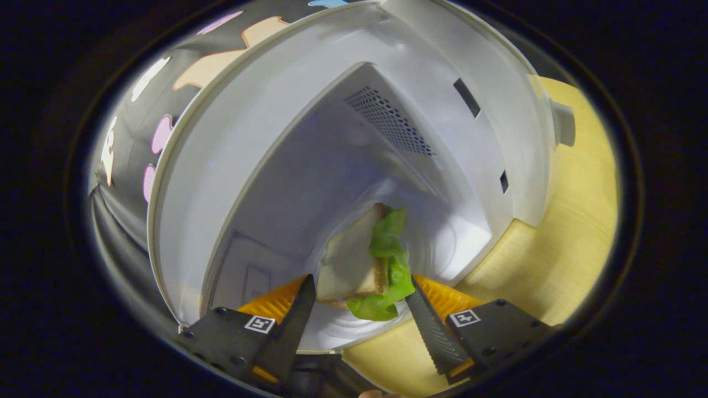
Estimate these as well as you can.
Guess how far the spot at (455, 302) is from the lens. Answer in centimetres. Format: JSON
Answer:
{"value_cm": 8.1}
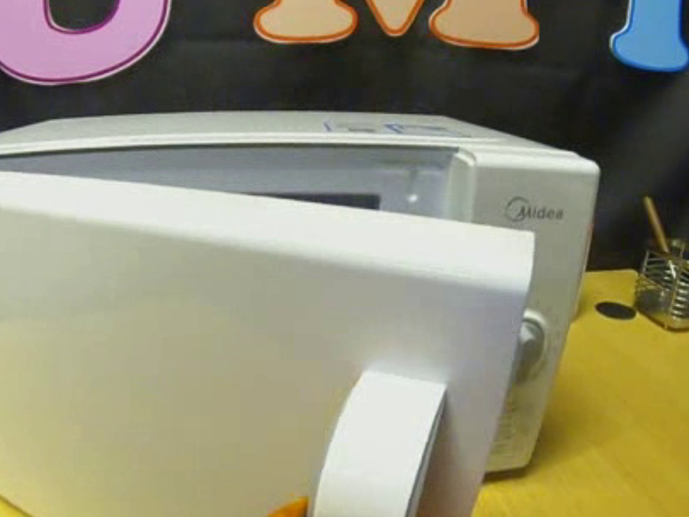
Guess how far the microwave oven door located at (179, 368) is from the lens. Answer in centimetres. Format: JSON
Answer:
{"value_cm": 15.0}
